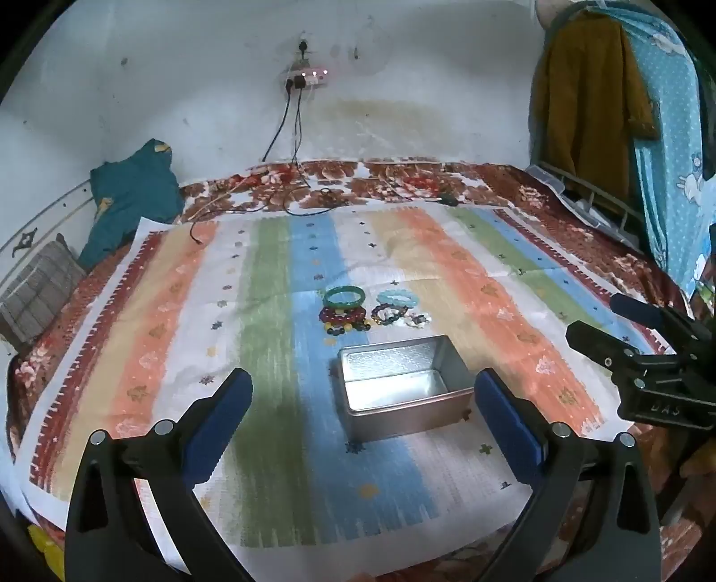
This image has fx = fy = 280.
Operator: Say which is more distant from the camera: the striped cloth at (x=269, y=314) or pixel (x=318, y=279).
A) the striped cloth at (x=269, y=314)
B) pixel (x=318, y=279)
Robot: B
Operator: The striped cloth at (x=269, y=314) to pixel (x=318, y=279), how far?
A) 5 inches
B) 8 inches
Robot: A
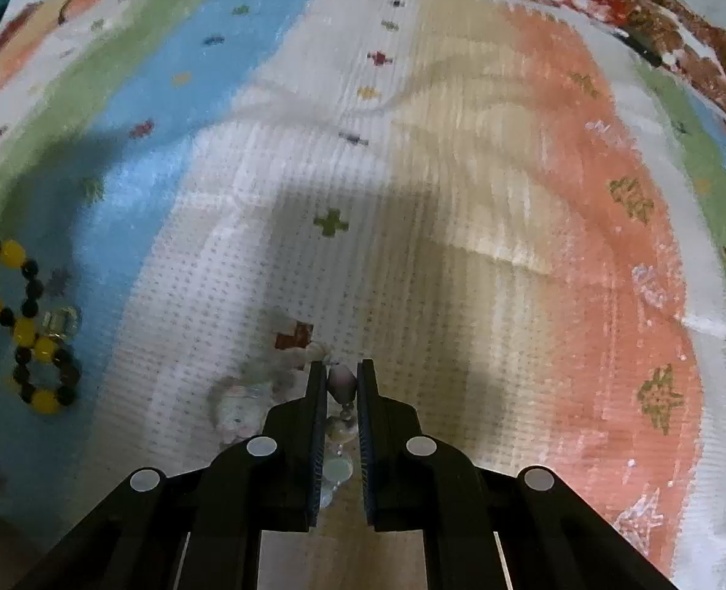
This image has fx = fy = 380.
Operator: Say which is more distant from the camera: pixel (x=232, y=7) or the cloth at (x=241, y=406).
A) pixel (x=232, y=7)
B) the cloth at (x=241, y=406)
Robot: A
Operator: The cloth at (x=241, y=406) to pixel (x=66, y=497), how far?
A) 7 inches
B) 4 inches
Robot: B
